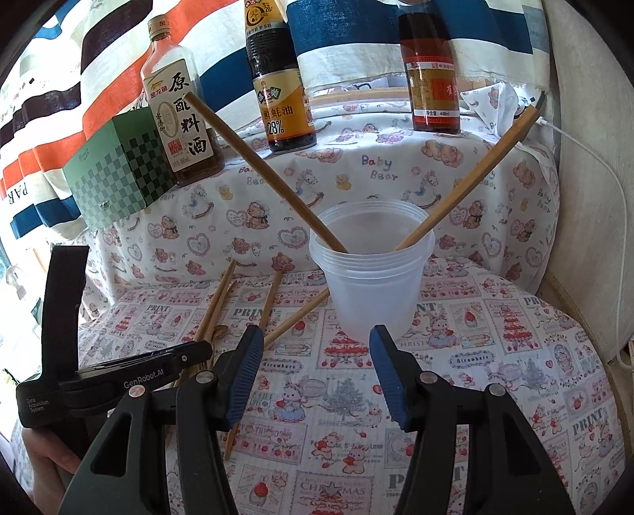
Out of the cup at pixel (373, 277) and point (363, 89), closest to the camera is the cup at pixel (373, 277).
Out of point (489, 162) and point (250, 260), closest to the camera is point (489, 162).
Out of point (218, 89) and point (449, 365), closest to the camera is point (449, 365).
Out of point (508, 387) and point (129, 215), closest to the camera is point (508, 387).
